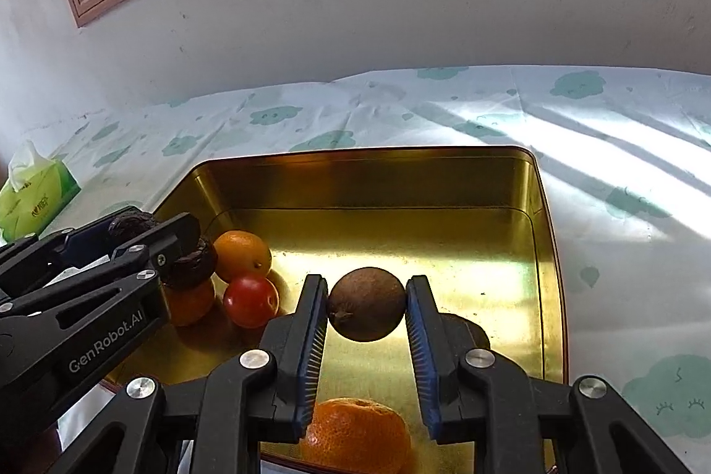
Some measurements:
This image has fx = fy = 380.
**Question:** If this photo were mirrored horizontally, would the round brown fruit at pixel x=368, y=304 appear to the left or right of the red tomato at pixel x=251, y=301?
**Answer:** Left.

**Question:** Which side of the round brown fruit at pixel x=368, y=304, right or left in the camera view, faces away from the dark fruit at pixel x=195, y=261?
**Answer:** Right.

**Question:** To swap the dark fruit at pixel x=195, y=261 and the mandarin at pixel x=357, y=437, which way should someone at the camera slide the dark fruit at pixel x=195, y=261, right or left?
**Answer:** Right.

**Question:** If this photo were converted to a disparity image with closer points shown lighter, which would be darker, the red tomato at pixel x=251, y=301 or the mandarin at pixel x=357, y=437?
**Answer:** The red tomato.

